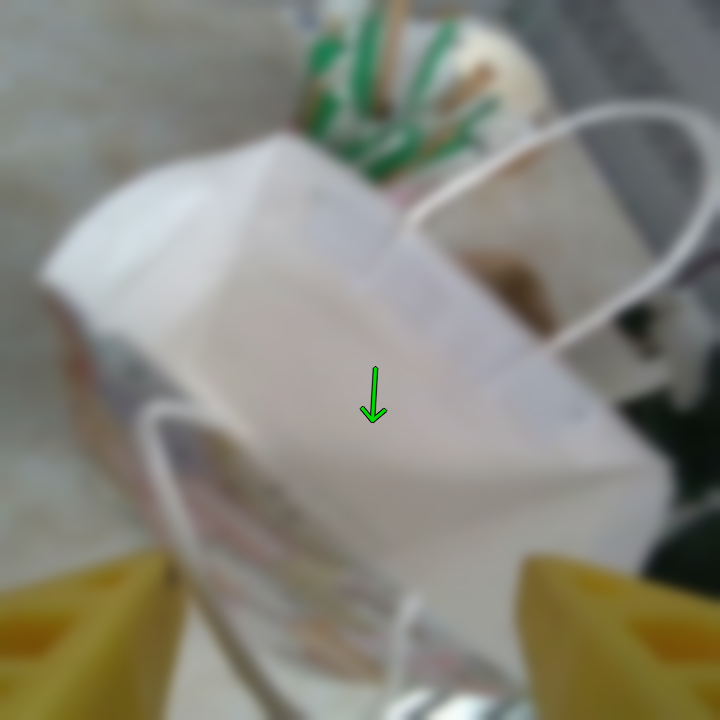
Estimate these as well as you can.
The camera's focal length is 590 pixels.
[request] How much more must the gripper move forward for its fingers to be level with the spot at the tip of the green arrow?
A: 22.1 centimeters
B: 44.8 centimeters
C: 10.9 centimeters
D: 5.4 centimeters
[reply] A: 22.1 centimeters
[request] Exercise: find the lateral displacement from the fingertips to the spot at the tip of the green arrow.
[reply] 1.2 centimeters right
